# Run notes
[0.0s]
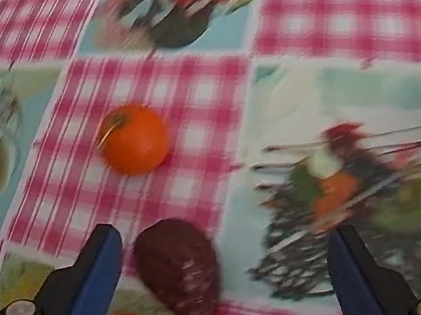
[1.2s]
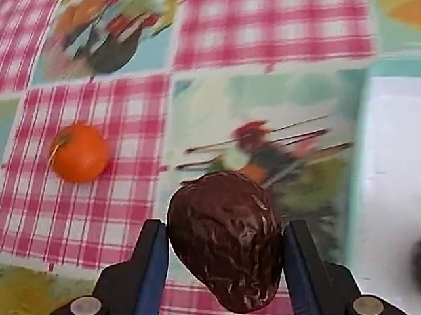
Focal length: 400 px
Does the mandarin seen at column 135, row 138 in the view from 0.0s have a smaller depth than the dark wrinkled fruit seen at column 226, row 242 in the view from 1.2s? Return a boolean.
false

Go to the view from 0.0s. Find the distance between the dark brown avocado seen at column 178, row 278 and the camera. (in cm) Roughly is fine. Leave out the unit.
14

